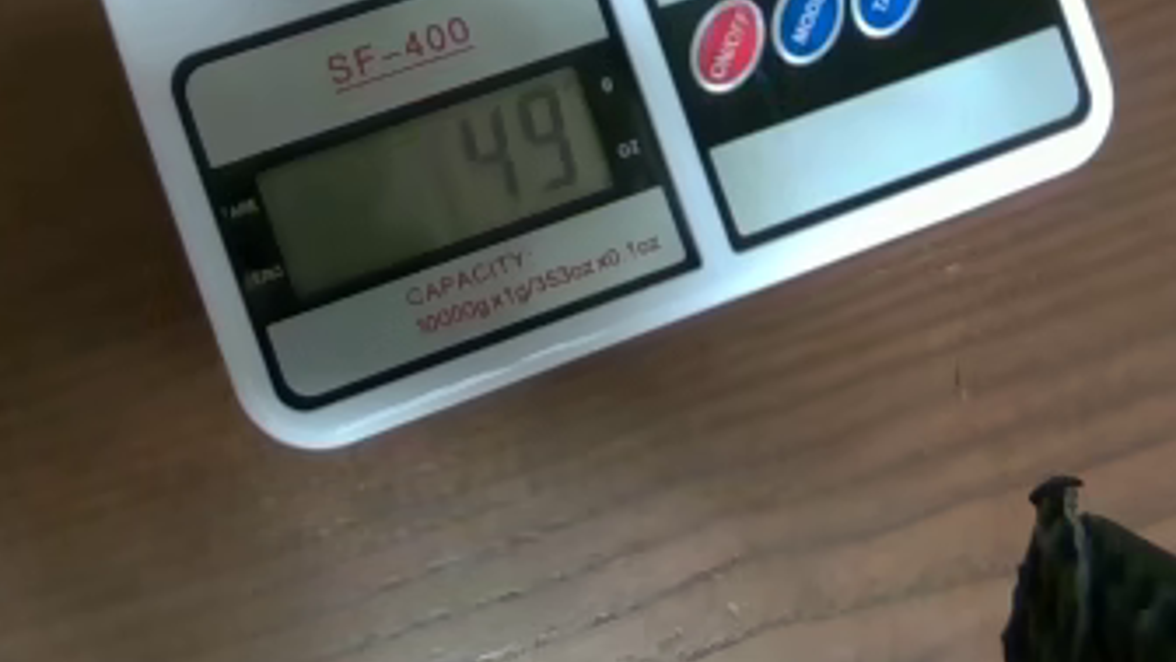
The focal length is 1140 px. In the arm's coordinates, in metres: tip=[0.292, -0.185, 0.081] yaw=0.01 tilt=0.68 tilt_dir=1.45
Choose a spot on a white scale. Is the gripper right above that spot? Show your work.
White scale: pixel (596, 1)
Where the gripper would land: (420, 504)
Offset right in the picture: about 0.025 m
Offset up in the picture: about 0.076 m
Picture right, in the arm's axes = (cos(yaw), sin(yaw)) = (cos(0.01), sin(0.01)) = (1.000, 0.010)
Picture up, in the arm's axes = (-sin(yaw), cos(yaw)) = (-0.010, 1.000)
Move = offset right * picture right + offset up * picture up = 0.025 * (1.000, 0.010) + 0.076 * (-0.010, 1.000) = (0.024, 0.076) m
Goal = tip + move = (0.292, -0.185) + (0.024, 0.076) = (0.316, -0.109) m
Distance to move = sqrt(0.024^2 + 0.076^2) = 0.080 m
Lined up (within 0.02 m)? 0.080 >= 0.02, so no
